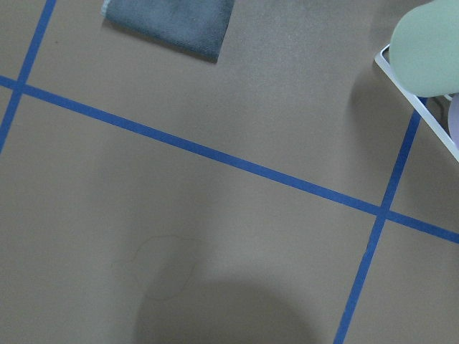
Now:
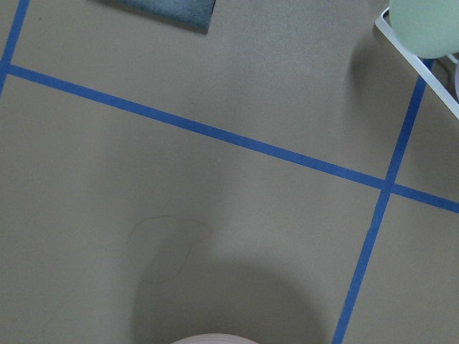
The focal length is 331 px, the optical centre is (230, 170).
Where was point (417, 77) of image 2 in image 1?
[413, 111]
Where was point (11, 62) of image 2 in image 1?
[27, 83]
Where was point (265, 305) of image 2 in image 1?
[263, 324]
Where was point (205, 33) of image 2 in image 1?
[215, 62]
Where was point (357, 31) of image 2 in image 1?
[357, 65]
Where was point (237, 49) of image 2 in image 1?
[244, 78]
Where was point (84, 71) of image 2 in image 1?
[97, 93]
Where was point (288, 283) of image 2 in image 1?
[286, 303]
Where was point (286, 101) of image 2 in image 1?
[289, 129]
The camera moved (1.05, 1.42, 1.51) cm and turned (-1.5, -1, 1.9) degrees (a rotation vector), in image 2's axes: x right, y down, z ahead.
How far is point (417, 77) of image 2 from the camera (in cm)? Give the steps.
Match in image 1: (413, 111)
Lens distortion: small
With the camera's turn undone = (413, 111) rotated by (1.5, 1, -1.9) degrees = (419, 95)
Disparity in y = 95 - 77 = 18 px
Pixels from centre = 95 - 170 = -75 px
Depth = (focal length · move down - pixels from centre · move ahead) / disparity = (331 · 1.42 - (-75) · 1.51) / 18 = (470.02 - (-113.25)) / 18 = 583.27 / 18 = 32.4 cm
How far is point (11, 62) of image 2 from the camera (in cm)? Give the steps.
Match in image 1: (27, 83)
Lens distortion: small
With the camera's turn undone = (27, 83) rotated by (1.5, 1, -1.9) degrees = (31, 81)
Disparity in x = 31 - 11 = 20 px
Pixels from centre = 31 - 230 = -199 px
Depth = (focal length · move right - pixels from centre · move ahead) / disparity = (331 · 1.05 - (-199) · 1.51) / 20 = (347.55 - (-300.49)) / 20 = 648.04 / 20 = 32.4 cm
